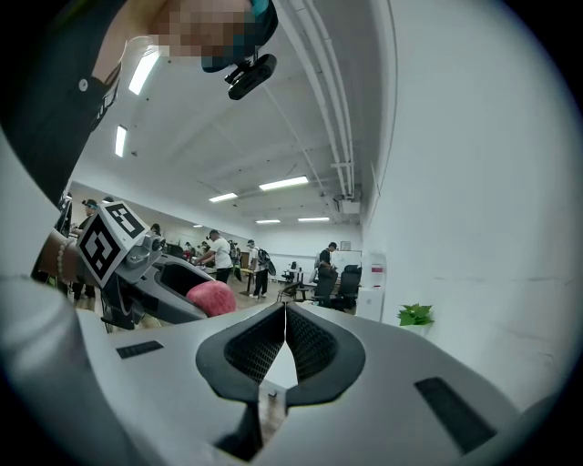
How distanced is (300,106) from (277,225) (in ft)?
13.344

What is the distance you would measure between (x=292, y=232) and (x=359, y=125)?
3.996 metres

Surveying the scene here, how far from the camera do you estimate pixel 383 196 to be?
5.013 ft

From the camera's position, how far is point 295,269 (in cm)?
500.4

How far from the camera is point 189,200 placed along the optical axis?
434.4 cm

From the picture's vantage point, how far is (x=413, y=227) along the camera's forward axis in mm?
726

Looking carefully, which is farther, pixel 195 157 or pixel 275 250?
pixel 275 250

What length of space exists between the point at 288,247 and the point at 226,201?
119.29 inches

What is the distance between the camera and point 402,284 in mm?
847

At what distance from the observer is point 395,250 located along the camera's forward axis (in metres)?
1.099

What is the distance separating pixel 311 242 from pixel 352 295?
9.891ft

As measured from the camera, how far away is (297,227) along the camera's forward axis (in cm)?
523.9

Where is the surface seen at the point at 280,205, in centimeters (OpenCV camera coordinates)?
(-41.1, -102.9, 517.9)

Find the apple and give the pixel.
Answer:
[210,298]

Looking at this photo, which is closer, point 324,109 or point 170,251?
point 324,109

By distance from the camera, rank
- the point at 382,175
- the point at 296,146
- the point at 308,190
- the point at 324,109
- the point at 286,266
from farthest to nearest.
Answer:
the point at 286,266 > the point at 308,190 > the point at 296,146 > the point at 382,175 > the point at 324,109

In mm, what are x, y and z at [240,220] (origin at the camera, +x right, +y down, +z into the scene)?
(-1981, -453, 5265)

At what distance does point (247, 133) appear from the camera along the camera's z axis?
2.375 m
